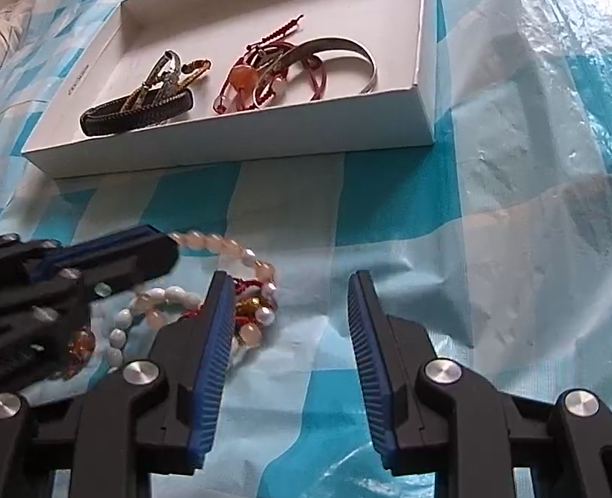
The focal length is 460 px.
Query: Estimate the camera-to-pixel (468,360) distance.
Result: 0.144m or so.
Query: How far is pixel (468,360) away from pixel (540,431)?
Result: I get 0.071m.
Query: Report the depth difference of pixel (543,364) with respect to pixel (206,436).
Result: by 0.049m
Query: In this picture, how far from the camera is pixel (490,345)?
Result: Around 0.142m.
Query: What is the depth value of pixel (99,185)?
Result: 0.283m or so.
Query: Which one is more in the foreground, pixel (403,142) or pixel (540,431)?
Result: The nearer one is pixel (540,431).
